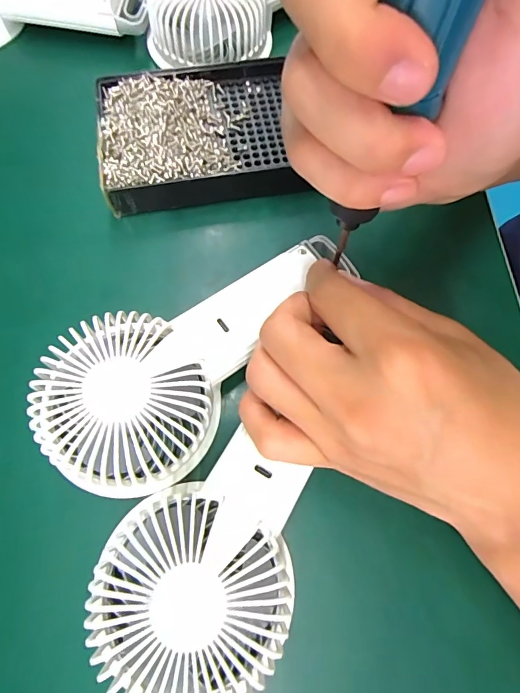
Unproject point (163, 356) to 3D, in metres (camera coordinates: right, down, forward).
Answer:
(-0.045, 0.004, 0.184)

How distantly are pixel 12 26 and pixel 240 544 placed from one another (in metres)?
0.37

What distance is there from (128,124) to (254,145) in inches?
3.05

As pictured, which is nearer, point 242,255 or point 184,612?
point 184,612

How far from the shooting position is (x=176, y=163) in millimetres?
237

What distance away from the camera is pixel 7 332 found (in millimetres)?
232

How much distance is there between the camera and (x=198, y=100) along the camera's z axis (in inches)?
10.20

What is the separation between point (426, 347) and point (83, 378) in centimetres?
14.0

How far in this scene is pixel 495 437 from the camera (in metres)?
0.14

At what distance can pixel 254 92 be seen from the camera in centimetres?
26.7

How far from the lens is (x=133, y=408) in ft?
0.57

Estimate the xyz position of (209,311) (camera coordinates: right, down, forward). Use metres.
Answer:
(-0.026, -0.018, 0.203)

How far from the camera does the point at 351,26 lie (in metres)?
0.09

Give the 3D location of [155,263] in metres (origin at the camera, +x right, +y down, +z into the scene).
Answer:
(-0.064, -0.051, 0.243)

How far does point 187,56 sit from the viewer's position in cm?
27.3

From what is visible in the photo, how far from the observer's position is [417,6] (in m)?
0.10

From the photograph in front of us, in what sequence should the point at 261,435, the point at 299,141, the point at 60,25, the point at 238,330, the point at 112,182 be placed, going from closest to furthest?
1. the point at 299,141
2. the point at 261,435
3. the point at 238,330
4. the point at 112,182
5. the point at 60,25

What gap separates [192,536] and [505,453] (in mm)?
124

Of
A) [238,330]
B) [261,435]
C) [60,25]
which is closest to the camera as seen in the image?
[261,435]

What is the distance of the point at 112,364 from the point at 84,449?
0.04 metres

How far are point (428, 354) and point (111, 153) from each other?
0.705 feet

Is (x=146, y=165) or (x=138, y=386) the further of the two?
(x=146, y=165)

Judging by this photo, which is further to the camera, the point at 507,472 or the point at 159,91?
the point at 159,91
